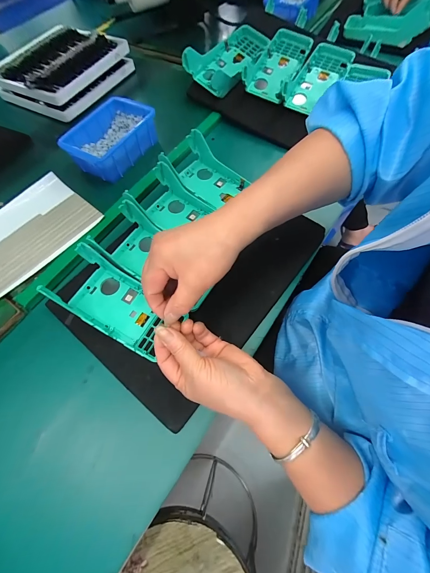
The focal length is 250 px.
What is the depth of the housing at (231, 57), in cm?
48.9
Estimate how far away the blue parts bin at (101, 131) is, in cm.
44.2
